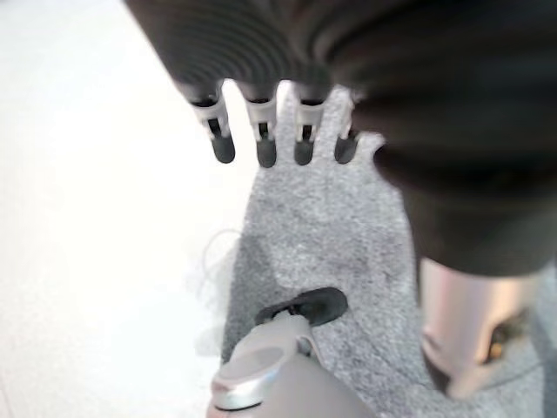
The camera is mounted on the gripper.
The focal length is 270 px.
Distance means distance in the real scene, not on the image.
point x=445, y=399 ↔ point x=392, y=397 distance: 10.8 cm
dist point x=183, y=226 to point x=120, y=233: 14.7 cm
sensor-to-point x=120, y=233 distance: 63.5 cm
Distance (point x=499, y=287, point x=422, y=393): 63.4 cm
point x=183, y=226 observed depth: 63.5 cm
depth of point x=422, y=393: 55.9 cm
